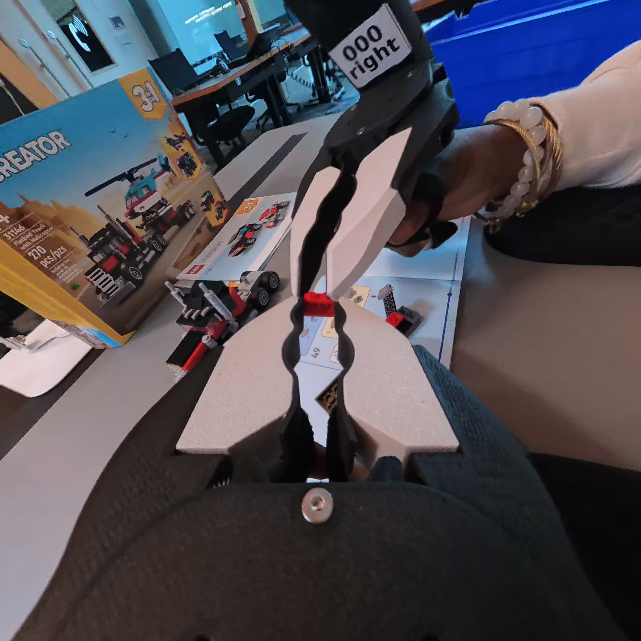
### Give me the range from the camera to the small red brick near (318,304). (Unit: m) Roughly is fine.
0.14 m

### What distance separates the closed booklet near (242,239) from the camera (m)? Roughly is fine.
0.38 m

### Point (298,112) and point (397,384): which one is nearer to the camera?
point (397,384)

